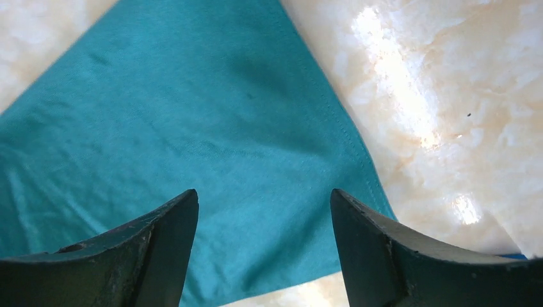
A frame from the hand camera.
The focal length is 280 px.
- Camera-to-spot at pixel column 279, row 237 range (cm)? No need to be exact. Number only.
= 22
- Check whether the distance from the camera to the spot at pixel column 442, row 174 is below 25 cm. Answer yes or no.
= yes
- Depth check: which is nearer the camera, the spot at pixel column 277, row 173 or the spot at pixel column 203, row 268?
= spot at pixel column 277, row 173
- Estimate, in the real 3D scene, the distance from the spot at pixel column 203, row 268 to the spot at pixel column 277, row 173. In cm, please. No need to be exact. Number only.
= 13
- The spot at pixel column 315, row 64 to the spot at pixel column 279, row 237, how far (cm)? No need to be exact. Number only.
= 13
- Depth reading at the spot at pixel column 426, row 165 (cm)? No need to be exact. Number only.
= 18
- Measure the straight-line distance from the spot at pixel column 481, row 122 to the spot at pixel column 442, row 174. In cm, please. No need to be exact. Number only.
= 4
